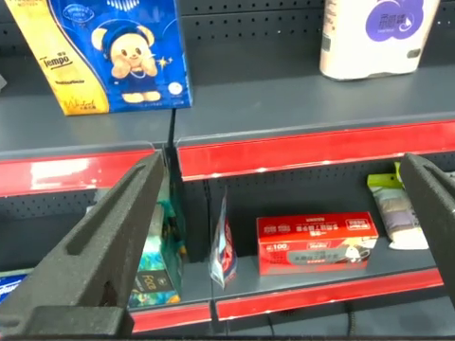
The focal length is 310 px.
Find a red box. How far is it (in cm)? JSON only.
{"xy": [310, 242], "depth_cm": 62.0}
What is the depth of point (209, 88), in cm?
46.5
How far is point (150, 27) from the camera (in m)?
0.346
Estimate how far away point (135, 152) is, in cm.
36.1
